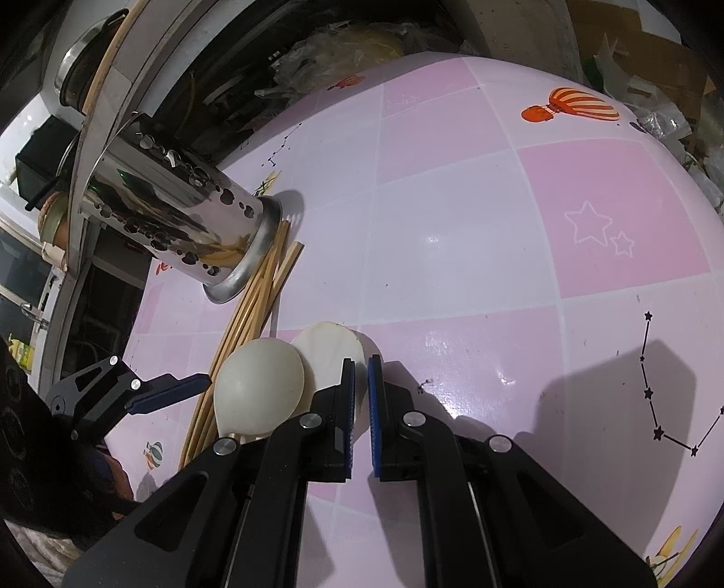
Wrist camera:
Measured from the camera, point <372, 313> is 145 millimeters away.
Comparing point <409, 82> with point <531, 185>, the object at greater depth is point <409, 82>.
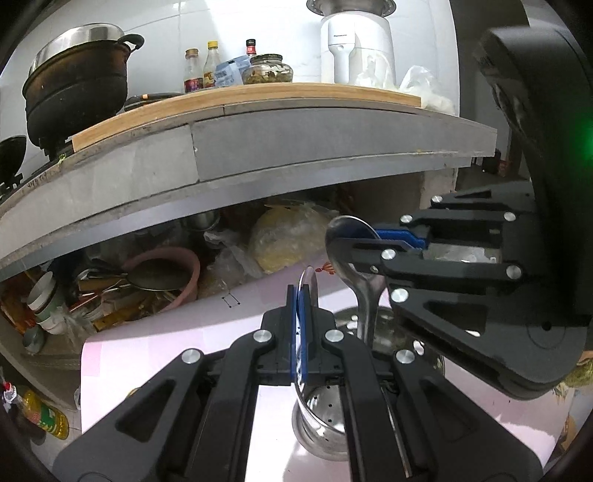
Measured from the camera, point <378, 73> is 348 millimeters away.
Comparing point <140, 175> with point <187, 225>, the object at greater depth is point <187, 225>.
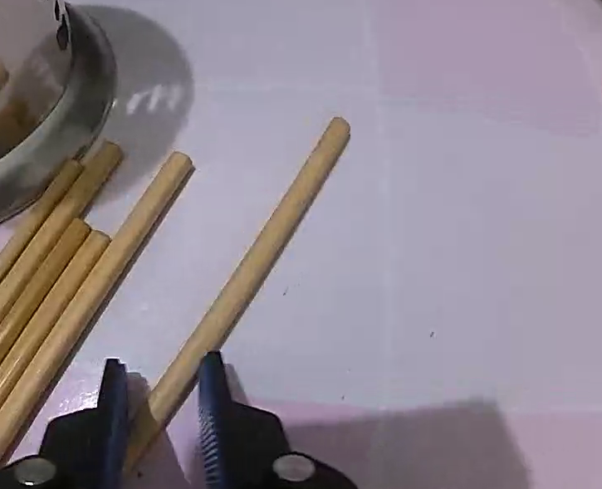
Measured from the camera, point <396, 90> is 178 millimeters away.
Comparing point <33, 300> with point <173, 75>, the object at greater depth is point <173, 75>.
